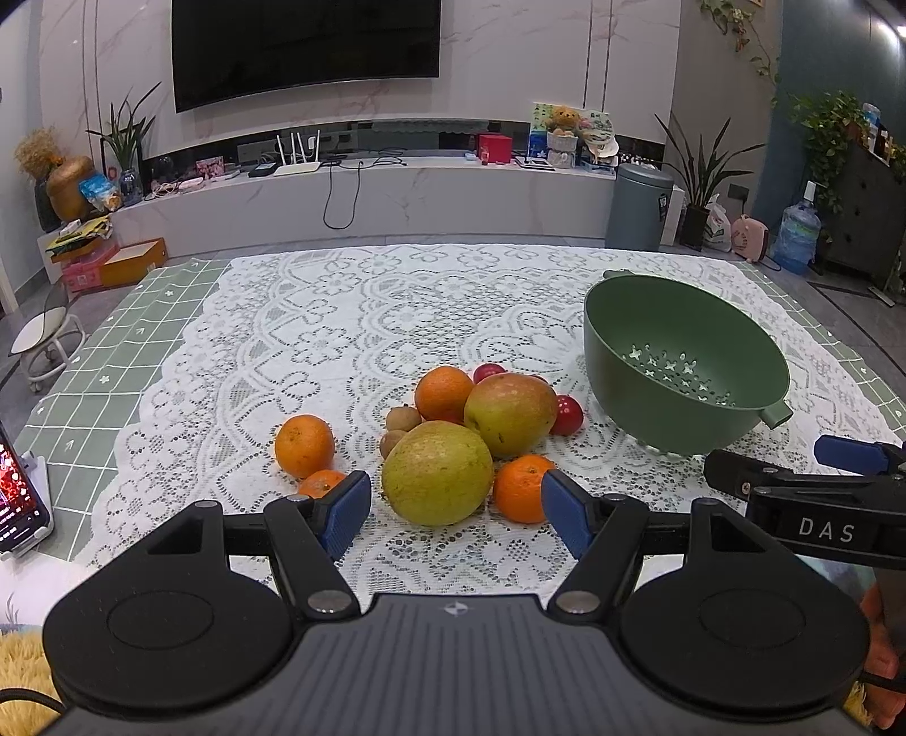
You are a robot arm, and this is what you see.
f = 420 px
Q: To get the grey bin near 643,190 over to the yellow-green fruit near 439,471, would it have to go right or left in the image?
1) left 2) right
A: 1
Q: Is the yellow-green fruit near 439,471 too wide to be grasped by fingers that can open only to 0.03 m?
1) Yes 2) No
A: 1
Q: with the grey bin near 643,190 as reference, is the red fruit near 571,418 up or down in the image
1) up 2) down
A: 2
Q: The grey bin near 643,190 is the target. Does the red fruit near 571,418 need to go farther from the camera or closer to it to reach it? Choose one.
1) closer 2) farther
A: 2
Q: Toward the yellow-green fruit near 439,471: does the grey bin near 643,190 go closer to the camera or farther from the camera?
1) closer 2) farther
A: 1
